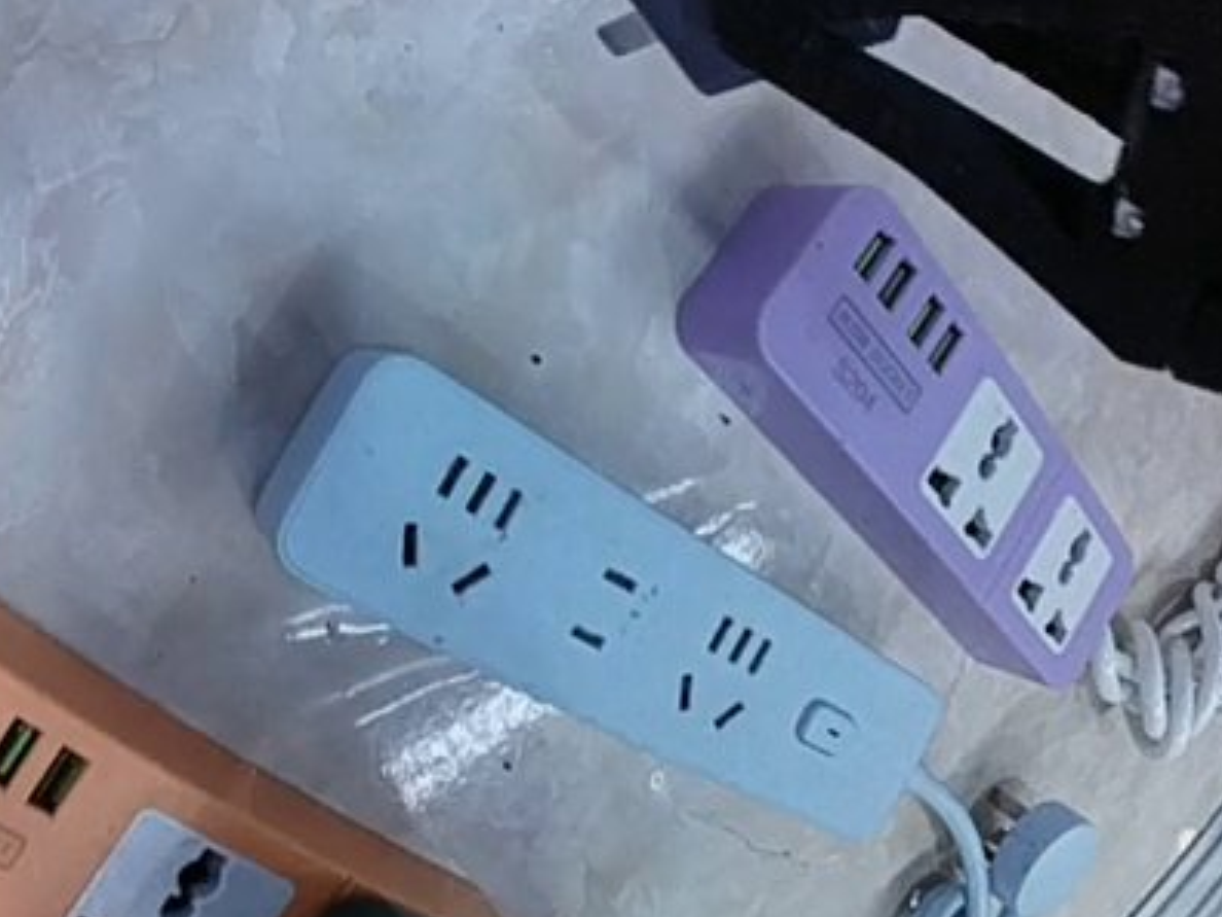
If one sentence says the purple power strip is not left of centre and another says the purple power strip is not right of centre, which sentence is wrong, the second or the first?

the second

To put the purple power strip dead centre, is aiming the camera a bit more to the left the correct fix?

no

